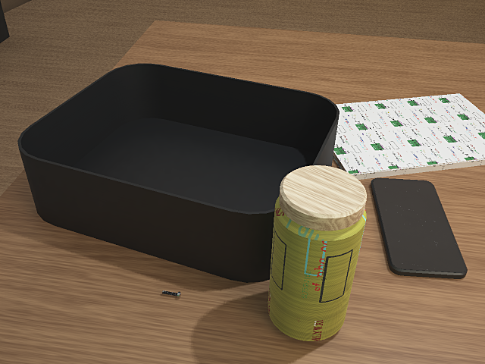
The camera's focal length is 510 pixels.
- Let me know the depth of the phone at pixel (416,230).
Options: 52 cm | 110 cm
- 52 cm
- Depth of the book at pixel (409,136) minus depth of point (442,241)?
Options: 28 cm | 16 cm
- 16 cm
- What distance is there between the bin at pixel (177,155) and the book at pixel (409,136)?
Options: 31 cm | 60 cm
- 31 cm
